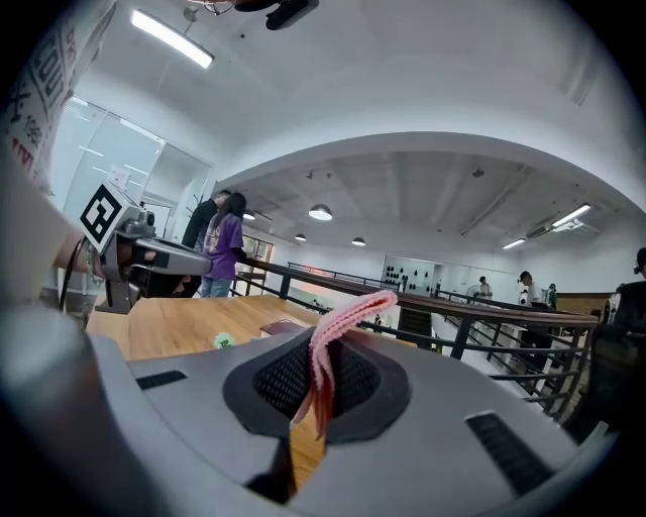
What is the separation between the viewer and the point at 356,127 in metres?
1.077

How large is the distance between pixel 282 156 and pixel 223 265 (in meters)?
1.256

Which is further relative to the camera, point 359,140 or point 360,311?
point 359,140

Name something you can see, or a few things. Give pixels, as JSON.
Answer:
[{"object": "folded cloth", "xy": [325, 354]}]

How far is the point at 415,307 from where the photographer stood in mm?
746

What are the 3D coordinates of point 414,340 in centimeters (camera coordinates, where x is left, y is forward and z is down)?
(-49.9, 70.9, 47.5)

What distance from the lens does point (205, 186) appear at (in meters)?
2.049

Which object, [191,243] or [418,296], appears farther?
[191,243]

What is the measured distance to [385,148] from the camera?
1.098 metres

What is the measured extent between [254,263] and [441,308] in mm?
1496

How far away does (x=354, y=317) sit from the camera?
7.8cm

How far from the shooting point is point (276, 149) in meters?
1.562

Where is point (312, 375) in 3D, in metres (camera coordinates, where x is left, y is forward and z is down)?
(0.008, 0.087, 0.081)

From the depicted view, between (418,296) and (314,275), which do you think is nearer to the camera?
(418,296)

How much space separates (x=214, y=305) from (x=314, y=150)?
1494 millimetres

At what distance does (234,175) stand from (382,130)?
2.073 metres

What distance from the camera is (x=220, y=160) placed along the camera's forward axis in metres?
2.115

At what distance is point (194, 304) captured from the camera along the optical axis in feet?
1.813
